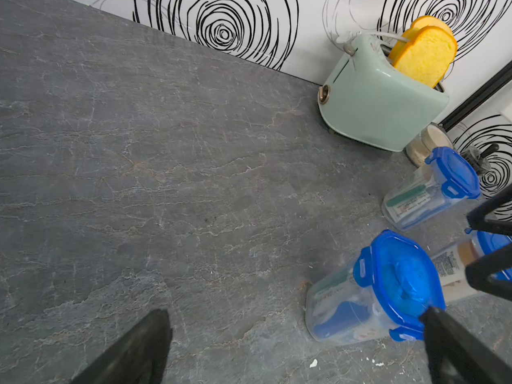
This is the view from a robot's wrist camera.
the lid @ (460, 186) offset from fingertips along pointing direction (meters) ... 0.284
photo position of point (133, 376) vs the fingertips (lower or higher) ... lower
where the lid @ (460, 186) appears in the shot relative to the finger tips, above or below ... above
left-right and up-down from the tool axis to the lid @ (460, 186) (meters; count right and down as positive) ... +0.247, +0.123
